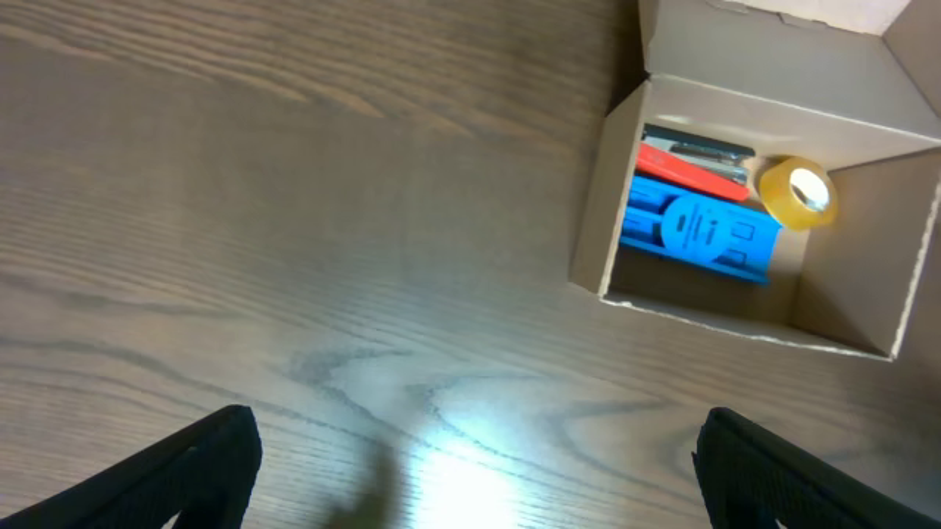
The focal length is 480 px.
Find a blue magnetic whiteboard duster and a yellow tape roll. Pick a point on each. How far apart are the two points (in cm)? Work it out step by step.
Blue magnetic whiteboard duster: pixel (687, 227), depth ≈ 35.8 cm
Yellow tape roll: pixel (796, 185), depth ≈ 36.4 cm
Gap across the image ≈ 9.3 cm
Depth gap = 36.4 - 35.8 = 0.6 cm
Total distance = √(gap across the image² + depth gap²) = √(9.3² + 0.6²) = 9.3 cm
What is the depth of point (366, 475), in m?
0.399
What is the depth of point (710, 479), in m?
0.090
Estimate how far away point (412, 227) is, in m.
0.387
